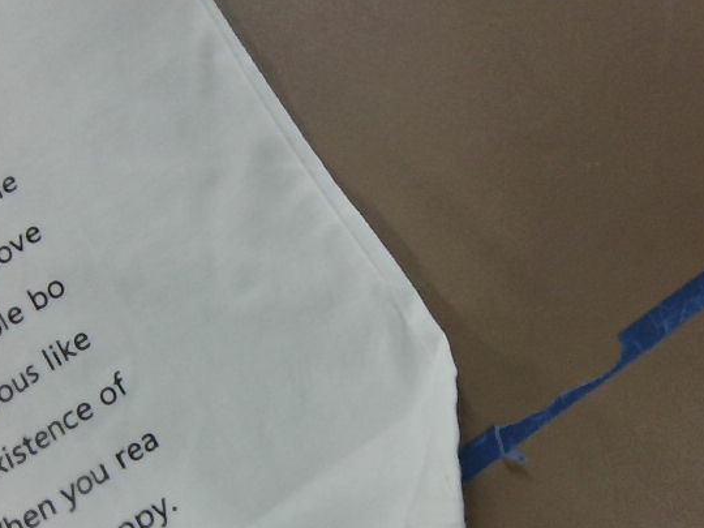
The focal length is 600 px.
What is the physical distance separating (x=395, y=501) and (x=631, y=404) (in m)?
0.09

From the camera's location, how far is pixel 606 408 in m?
0.20

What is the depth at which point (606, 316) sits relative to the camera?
0.20m

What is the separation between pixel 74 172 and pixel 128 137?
0.02 m

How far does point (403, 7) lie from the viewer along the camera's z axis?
225 millimetres

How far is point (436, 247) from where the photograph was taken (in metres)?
0.21

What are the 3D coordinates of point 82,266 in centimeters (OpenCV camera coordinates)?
(-10.0, 0.1, 22.4)

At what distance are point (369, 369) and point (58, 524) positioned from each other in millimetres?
125

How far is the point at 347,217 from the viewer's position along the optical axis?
215 mm

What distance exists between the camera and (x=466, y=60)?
220 millimetres

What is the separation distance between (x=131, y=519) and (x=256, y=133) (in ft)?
0.47

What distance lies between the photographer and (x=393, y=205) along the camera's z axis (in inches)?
8.52

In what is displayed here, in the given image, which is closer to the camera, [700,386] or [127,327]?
[700,386]

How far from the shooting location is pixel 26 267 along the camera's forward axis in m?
0.23

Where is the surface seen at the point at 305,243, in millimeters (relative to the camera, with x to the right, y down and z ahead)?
(-16, -7, 215)

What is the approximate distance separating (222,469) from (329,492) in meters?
0.04

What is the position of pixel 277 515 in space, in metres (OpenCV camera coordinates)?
(-0.026, 0.087, 0.206)

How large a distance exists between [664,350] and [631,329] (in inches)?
0.49

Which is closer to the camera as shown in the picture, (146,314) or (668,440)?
(668,440)

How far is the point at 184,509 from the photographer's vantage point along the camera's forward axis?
0.21m
